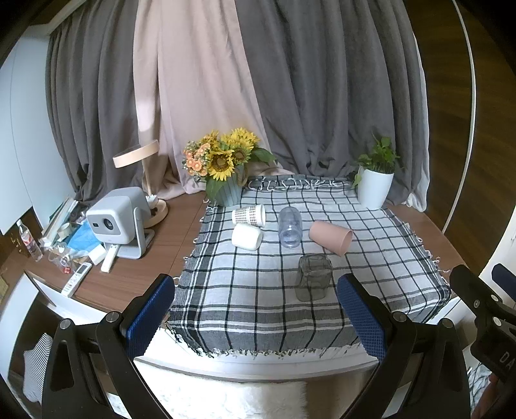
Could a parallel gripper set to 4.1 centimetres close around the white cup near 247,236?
No
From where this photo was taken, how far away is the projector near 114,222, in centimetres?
Around 42.8 centimetres
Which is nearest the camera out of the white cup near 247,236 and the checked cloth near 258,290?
The checked cloth
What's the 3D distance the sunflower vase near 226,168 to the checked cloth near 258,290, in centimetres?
Around 35.6 centimetres
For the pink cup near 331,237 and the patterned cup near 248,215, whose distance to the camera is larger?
The patterned cup
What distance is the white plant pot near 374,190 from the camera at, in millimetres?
Around 613 millimetres
